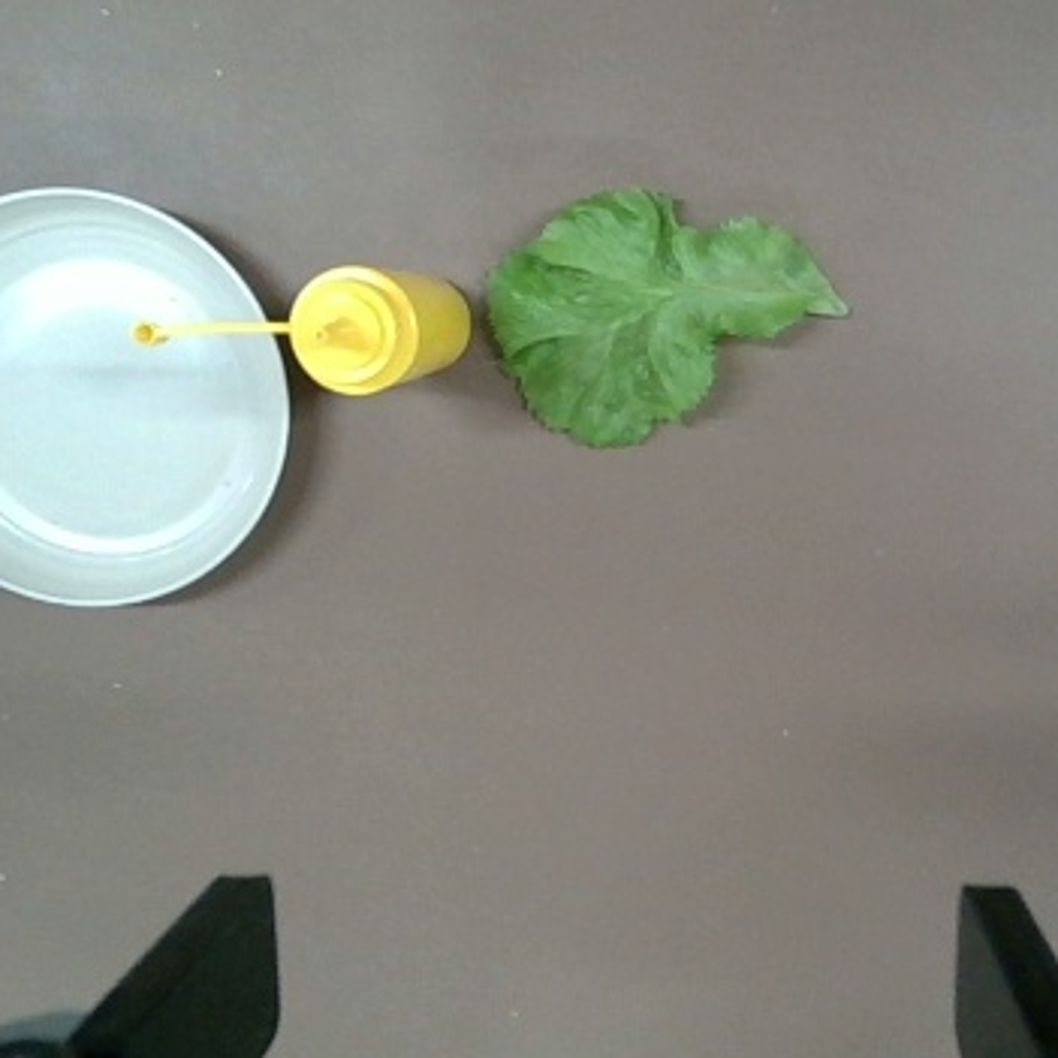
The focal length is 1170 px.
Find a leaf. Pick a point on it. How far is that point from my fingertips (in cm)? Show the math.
Where the fingertips would meet: pixel (626, 911), depth: about 16.4 cm
Leaf: pixel (613, 308), depth: about 55.8 cm
Ahead = object depth - fingertip depth = 55.8 - 16.4 = 39.4 cm
Right of the fingertips: about -3.2 cm
Down from the fingertips: about -14.5 cm
Total distance = sqrt(ahead^2 + right^2 + down^2) = sqrt(39.4^2 + (-3.2)^2 + (-14.5)^2) = 42.1 cm
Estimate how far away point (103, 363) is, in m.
0.565
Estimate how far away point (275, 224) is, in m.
0.564
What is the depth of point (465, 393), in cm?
57.9
